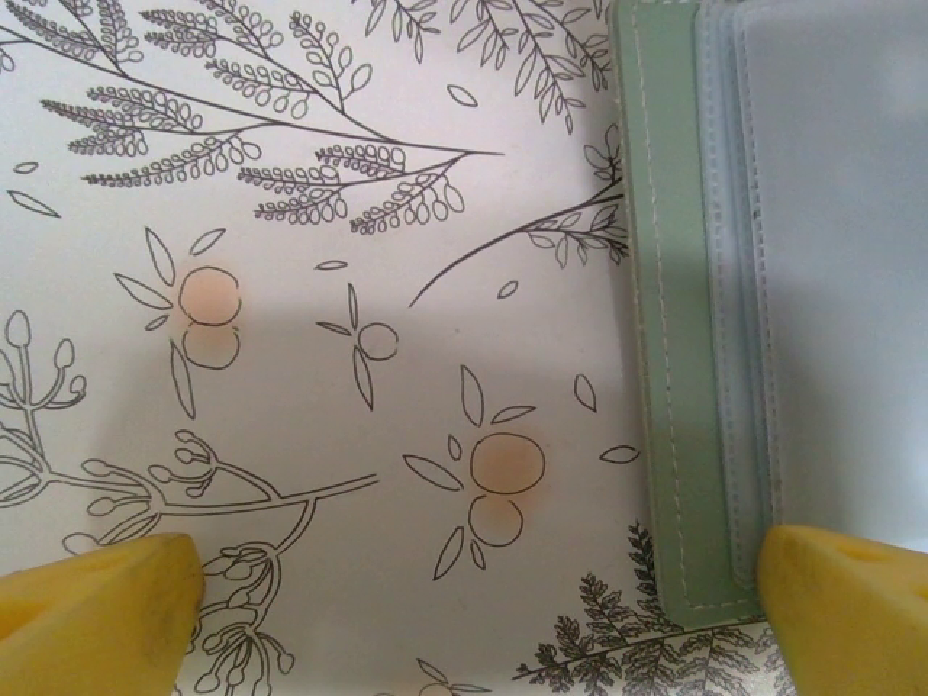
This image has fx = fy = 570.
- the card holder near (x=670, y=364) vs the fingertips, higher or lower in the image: Higher.
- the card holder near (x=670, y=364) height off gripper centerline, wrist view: Up: 0.028 m.
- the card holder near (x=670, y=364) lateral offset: Right: 0.032 m.
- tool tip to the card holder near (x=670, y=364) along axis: 0.016 m.
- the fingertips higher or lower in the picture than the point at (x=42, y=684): Higher.
